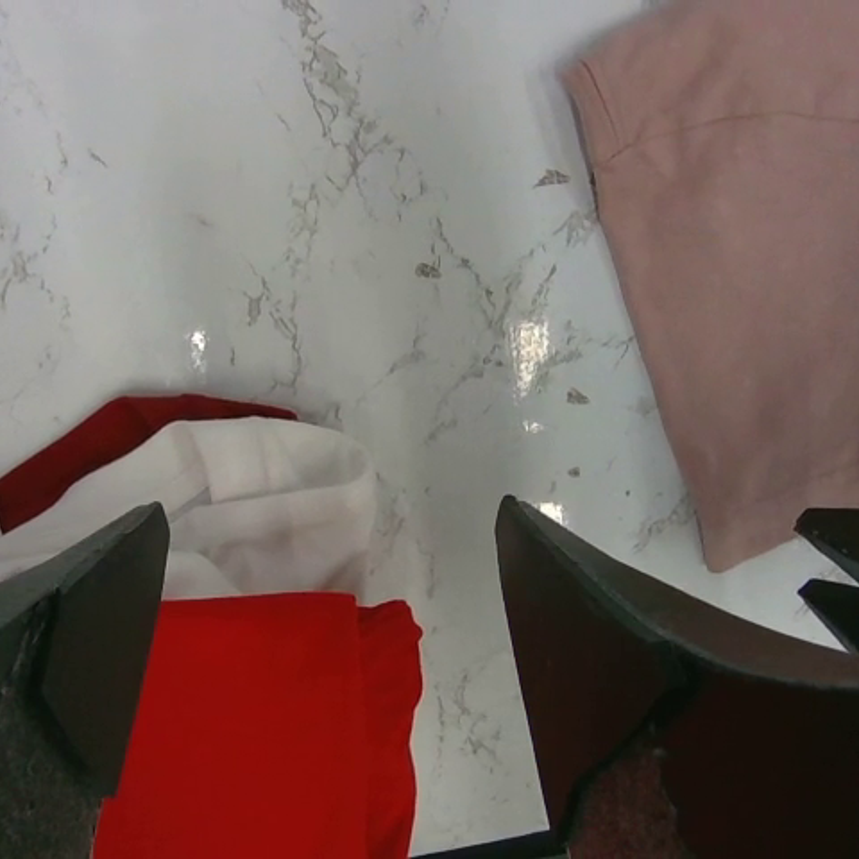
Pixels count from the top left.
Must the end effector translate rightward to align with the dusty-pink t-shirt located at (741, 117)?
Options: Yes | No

Yes

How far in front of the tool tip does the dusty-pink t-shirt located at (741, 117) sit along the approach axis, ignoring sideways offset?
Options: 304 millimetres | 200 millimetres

200 millimetres

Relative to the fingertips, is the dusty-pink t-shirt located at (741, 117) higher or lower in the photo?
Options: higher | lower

higher

